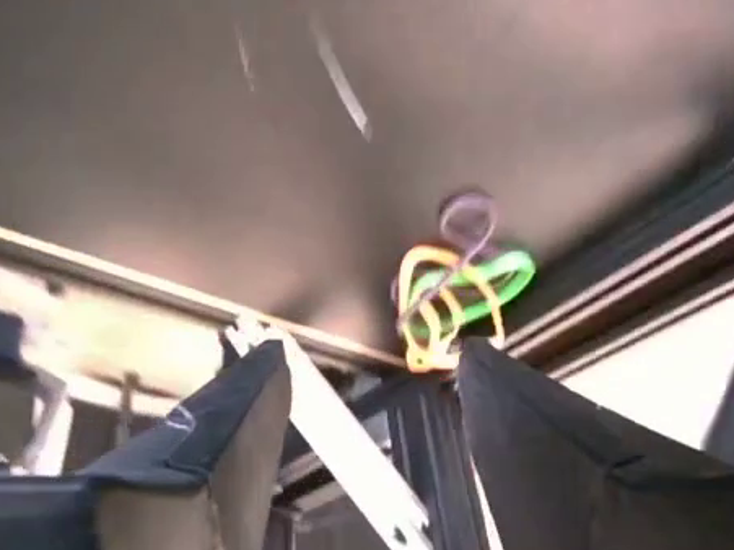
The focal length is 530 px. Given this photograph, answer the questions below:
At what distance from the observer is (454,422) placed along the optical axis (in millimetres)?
283

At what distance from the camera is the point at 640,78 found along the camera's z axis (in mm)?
185

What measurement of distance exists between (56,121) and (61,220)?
5.0cm

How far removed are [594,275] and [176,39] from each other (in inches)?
7.84

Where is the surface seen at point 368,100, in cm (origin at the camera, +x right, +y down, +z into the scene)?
(0.0, -6.0, 18.1)

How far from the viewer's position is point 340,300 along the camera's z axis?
0.878 ft

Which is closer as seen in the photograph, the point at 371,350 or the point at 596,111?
the point at 596,111

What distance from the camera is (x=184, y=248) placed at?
0.228 meters

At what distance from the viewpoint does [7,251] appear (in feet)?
0.714

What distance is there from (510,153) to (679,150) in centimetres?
6.6

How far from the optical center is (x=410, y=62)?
0.171 metres

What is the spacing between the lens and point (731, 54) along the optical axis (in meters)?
0.181

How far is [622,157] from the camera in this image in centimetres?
21.2

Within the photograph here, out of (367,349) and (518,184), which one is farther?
(367,349)

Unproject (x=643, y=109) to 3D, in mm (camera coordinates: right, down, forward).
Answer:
(99, -59, 195)

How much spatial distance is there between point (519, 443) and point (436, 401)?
0.211 meters

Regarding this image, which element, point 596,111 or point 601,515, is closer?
point 601,515

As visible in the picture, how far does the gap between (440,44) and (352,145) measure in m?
0.046

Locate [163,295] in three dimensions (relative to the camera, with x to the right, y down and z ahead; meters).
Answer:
(-0.099, 0.010, 0.250)

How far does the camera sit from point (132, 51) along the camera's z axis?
15.8cm

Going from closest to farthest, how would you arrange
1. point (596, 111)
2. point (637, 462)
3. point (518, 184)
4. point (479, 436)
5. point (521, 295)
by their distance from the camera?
point (637, 462) → point (479, 436) → point (596, 111) → point (518, 184) → point (521, 295)

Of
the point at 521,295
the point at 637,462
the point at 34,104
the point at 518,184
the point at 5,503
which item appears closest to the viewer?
the point at 5,503

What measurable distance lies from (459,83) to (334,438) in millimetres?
175
